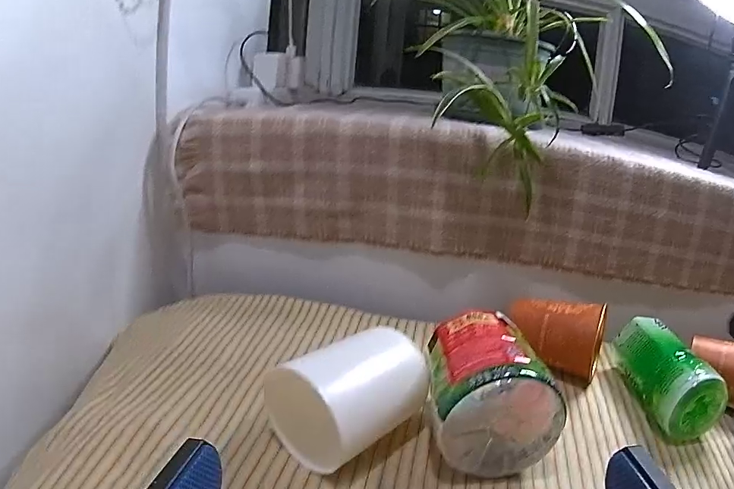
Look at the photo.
camera range to the white cup @ (329, 402): 10.2 in
the white cup @ (329, 402) grasp width: 2.6 in
the orange cup @ (565, 333) camera depth: 15.2 in
the orange cup @ (565, 333) to the white cup @ (329, 402) straight line: 8.8 in
